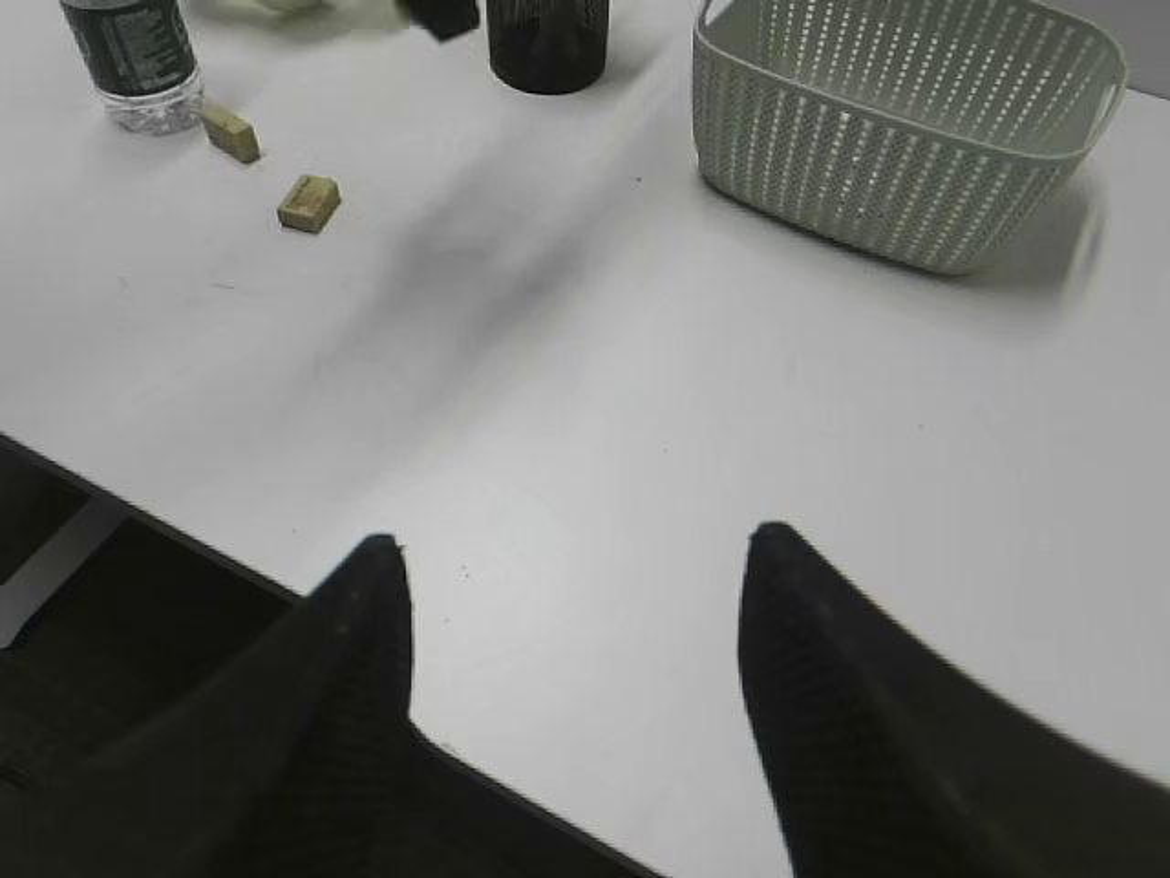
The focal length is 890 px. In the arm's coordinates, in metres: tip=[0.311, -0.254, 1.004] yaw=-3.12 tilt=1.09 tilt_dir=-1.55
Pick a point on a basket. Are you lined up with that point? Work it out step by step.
Basket: pixel (904, 128)
Spot straight below the gripper: below the image
Offset right in the image ≈ 0.157 m
Offset up in the image ≈ 0.300 m
Image right, in the arm's axes = (cos(yaw), sin(yaw)) = (cos(-3.12), sin(-3.12)) = (-1.000, -0.022)
Image up, in the arm's axes = (-sin(yaw), cos(yaw)) = (0.022, -1.000)
Move = offset right · image right + offset up · image up = 0.157 · (-1.000, -0.022) + 0.300 · (0.022, -1.000) = (-0.150, -0.303) m
Goal = tip + move = (0.311, -0.254) + (-0.150, -0.303) = (0.161, -0.557) m
Distance to move = √((-0.150)² + (-0.303)²) = 0.338 m
Lined up (within 0.02 m)? 0.338 ≥ 0.02, so no
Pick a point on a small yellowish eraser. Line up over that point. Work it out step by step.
Small yellowish eraser: pixel (315, 196)
Spot straight below the gripper: below the image
Offset right in the image ≈ -0.135 m
Offset up in the image ≈ 0.336 m
Image right, in the arm's axes = (cos(yaw), sin(yaw)) = (cos(-3.12), sin(-3.12)) = (-1.000, -0.022)
Image up, in the arm's axes = (-sin(yaw), cos(yaw)) = (0.022, -1.000)
Move = offset right · image right + offset up · image up = -0.135 · (-1.000, -0.022) + 0.336 · (0.022, -1.000) = (0.142, -0.333) m
Goal = tip + move = (0.311, -0.254) + (0.142, -0.333) = (0.453, -0.587) m
Distance to move = √(0.142² + (-0.333)²) = 0.362 m
Lined up before the move (within 0.02 m)? 0.362 ≥ 0.02, so no
